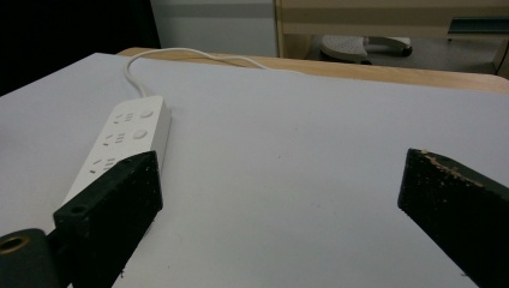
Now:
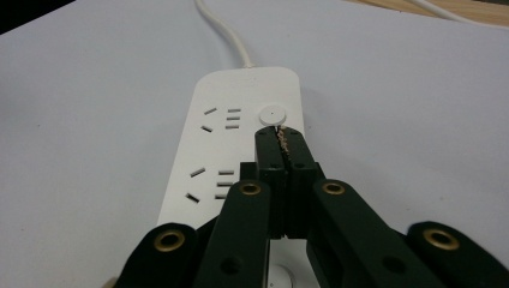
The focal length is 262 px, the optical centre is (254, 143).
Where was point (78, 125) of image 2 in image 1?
[46, 140]
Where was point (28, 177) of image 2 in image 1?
[16, 166]
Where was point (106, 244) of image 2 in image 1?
[66, 180]
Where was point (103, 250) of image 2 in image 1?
[65, 182]
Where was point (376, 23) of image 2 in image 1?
[226, 72]
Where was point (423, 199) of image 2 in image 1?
[215, 140]
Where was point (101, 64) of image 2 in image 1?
[59, 110]
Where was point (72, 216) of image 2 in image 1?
[46, 175]
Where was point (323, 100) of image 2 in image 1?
[185, 111]
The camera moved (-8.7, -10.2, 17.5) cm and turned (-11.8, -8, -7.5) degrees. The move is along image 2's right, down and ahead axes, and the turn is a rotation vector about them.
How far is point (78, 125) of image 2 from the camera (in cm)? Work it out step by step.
In image 1: (46, 140)
Lens distortion: small
Corrected for the turn = (46, 140) rotated by (11.8, 8, 7.5) degrees = (100, 65)
Parallax in y = 65 − 125 = -60 px
Pixels from centre = 65 − 143 = -78 px
Depth = (focal length × move down − pixels from centre × move ahead) ÷ parallax = (262 × (-10.2) − (-78) × 17.5) ÷ (-60) = (-2672.4 − (-1365)) ÷ (-60) = -1307.4 ÷ (-60) = 21.8 cm
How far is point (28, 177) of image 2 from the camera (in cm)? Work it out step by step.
In image 1: (16, 166)
Lens distortion: small
Corrected for the turn = (16, 166) rotated by (11.8, 8, 7.5) degrees = (75, 86)
Parallax in y = 86 − 177 = -91 px
Pixels from centre = 86 − 143 = -57 px
Depth = (focal length × move down − pixels from centre × move ahead) ÷ parallax = (262 × (-10.2) − (-57) × 17.5) ÷ (-91) = (-2672.4 − (-997.5)) ÷ (-91) = -1674.9 ÷ (-91) = 18.4 cm
